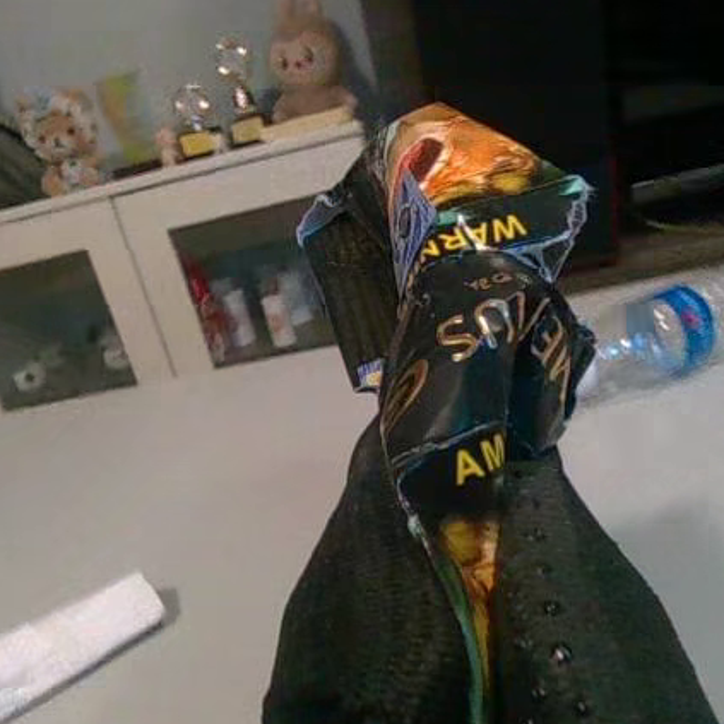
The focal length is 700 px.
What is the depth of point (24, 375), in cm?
107.1
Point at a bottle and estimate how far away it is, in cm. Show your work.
Location: (719, 314)
Edges: (660, 292), (691, 374)
Size in pixels = √((691 − 660)² + (374 − 292)²) = 88 px
True size ≈ 5.0 cm
Distance from the camera = focal length × true size ÷ size in pixels = 700 × 5.0 ÷ 88 = 39.8 cm
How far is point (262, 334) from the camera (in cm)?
103.9
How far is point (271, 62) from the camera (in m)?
1.083
